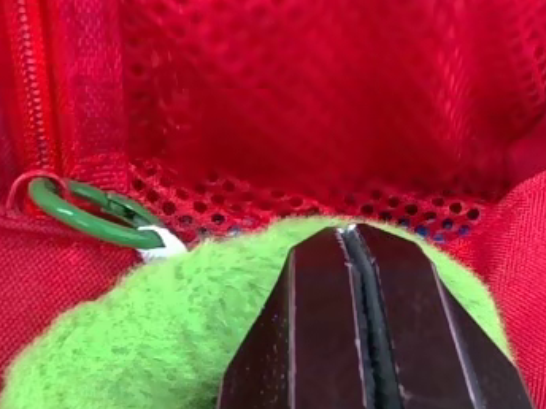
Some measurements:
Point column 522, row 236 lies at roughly 9.6 cm from the camera.
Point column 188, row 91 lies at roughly 10.7 cm from the camera.
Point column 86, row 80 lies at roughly 9.7 cm from the camera.
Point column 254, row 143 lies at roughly 11.9 cm from the camera.
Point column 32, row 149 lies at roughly 9.9 cm from the camera.
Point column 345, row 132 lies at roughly 12.5 cm from the camera.
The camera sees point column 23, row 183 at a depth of 9.5 cm.
